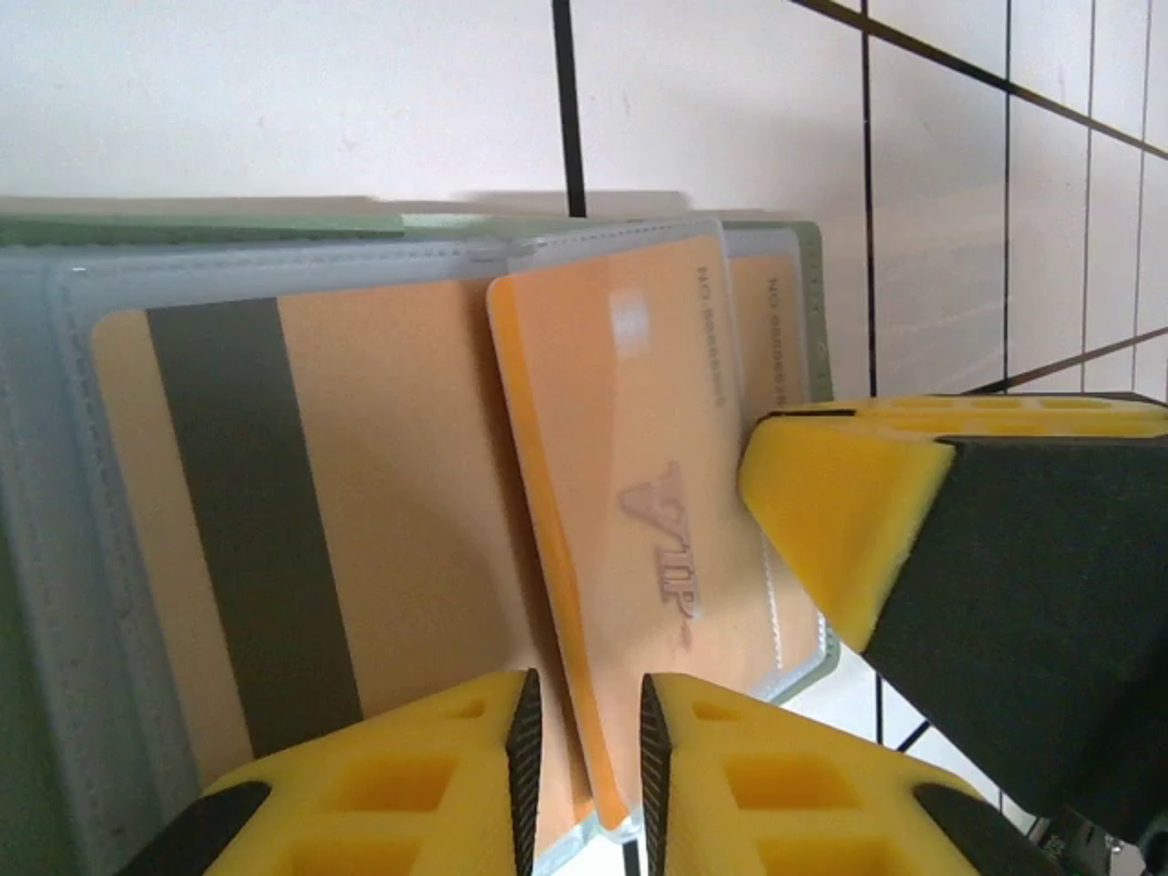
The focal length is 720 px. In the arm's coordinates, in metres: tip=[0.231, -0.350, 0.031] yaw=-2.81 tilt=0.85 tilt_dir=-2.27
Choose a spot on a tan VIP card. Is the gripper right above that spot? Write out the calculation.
Tan VIP card: pixel (630, 457)
Spot straight below the gripper: (520, 673)
Error right in the picture ~ 0.019 m
Error up in the picture ~ 0.030 m
Picture right, in the arm's axes = (cos(yaw), sin(yaw)) = (cos(-2.81), sin(-2.81)) = (-0.946, -0.326)
Picture up, in the arm's axes = (-sin(yaw), cos(yaw)) = (0.326, -0.946)
Move = error right * picture right + error up * picture up = 0.019 * (-0.946, -0.326) + 0.030 * (0.326, -0.946) = (-0.008, -0.035) m
New position = tip + move = (0.231, -0.350) + (-0.008, -0.035) = (0.223, -0.385) m
Length of the move = sqrt((-0.008)**2 + (-0.035)**2) = 0.036 m
Lined up (within 0.02 m)? 0.036 >= 0.02, so no
